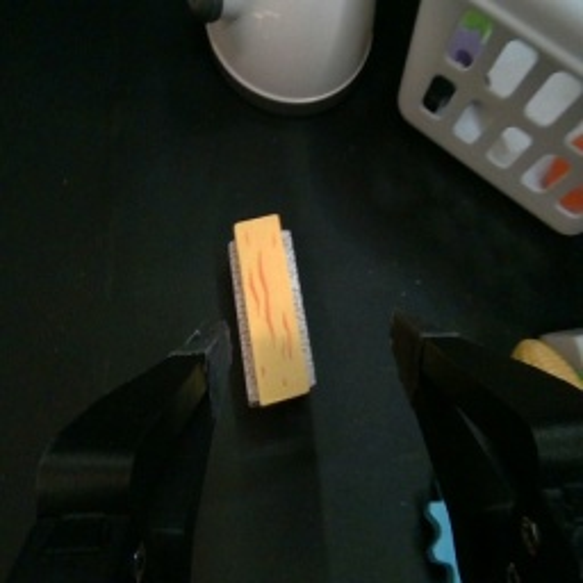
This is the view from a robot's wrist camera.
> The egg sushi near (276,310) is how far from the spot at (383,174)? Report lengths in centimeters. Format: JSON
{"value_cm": 11.9}
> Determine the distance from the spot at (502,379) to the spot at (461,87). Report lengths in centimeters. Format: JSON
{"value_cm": 15.3}
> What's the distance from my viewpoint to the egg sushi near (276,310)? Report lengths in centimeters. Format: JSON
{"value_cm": 18.3}
